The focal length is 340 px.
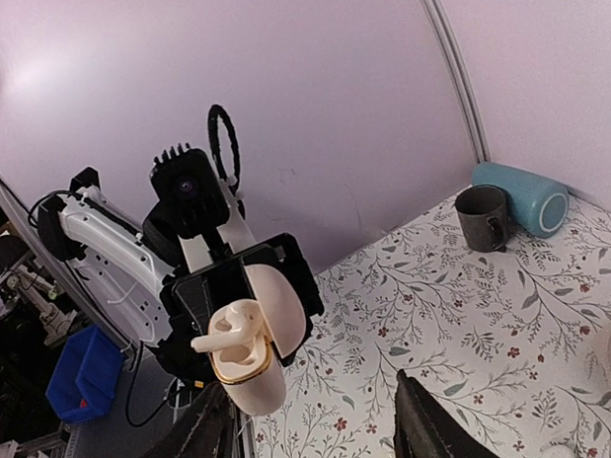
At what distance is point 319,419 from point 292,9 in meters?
0.71

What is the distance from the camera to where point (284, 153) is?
0.67 m

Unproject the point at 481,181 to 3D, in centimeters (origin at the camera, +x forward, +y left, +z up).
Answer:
(58.6, -33.9, 9.2)

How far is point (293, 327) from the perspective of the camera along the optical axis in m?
0.11

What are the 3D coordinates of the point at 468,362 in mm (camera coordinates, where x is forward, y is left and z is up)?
(388, -216, -178)

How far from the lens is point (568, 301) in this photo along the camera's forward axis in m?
0.37

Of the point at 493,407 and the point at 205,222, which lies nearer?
the point at 205,222

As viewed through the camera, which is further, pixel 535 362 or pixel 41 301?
pixel 41 301

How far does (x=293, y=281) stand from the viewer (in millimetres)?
218

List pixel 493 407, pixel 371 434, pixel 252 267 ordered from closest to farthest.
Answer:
1. pixel 252 267
2. pixel 493 407
3. pixel 371 434

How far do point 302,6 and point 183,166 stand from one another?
0.55 m

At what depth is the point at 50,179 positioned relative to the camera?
57.4cm

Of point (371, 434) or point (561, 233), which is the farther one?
point (561, 233)

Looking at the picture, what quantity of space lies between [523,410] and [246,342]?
1.209ft

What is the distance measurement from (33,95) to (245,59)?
1.493 ft

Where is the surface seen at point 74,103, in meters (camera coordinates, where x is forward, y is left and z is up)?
(0.529, 0.461, 0.249)

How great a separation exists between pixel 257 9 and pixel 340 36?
173 mm

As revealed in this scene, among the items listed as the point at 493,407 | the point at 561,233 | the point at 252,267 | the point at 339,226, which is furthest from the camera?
the point at 339,226

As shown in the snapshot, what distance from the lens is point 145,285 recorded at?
1.130 feet

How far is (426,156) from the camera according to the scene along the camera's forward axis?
0.74 meters

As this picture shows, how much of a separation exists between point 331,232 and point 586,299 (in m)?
0.54

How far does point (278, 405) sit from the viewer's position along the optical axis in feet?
0.37

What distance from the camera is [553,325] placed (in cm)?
35.6
